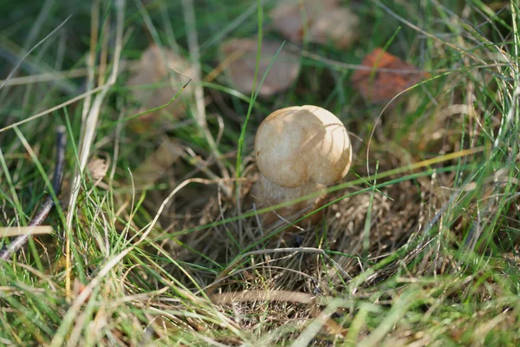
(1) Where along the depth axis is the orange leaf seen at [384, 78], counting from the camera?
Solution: approximately 34.3 centimeters
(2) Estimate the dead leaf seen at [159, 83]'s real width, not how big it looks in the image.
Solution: approximately 4.4 centimeters
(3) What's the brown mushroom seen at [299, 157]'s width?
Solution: approximately 3.8 centimeters
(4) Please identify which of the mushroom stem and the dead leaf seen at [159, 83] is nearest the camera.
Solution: the mushroom stem
